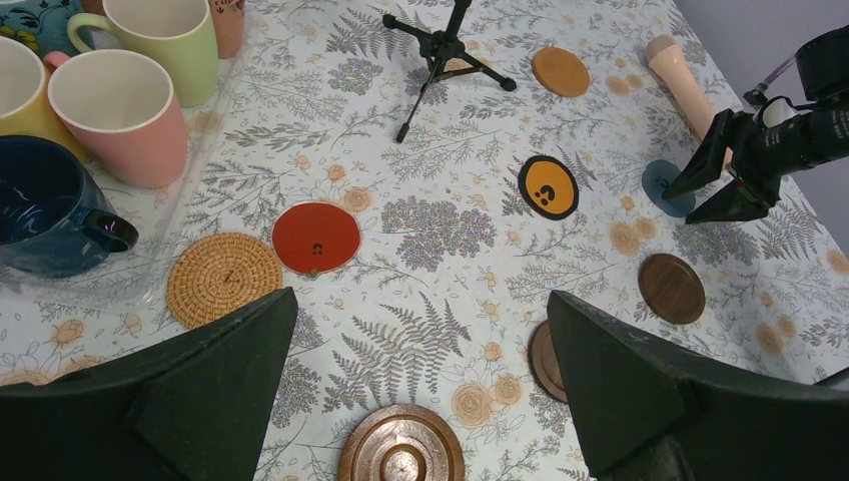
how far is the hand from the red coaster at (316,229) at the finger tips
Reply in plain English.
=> Straight-line range from the fingertips to the red coaster at (316,229): 30.9 cm.
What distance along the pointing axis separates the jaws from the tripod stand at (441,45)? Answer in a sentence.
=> Along where the gripper points, the separation between its tips and the tripod stand is 41.4 cm.
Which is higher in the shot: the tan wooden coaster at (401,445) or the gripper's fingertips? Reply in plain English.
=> In the shot, the gripper's fingertips appear higher than the tan wooden coaster at (401,445).
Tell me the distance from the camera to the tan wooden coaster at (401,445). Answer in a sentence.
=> Measured from the camera, the tan wooden coaster at (401,445) is 37.3 cm away.
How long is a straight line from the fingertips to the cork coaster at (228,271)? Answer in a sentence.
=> The straight-line distance between the gripper tips and the cork coaster at (228,271) is 30.7 cm.
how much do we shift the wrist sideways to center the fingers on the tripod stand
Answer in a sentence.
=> The side offset from the fingertips to the tripod stand works out to 1.8 cm right.
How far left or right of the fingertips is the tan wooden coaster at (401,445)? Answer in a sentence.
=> Centering the tool tip on the tan wooden coaster at (401,445) calls for a sideways translation of 1.9 cm left.
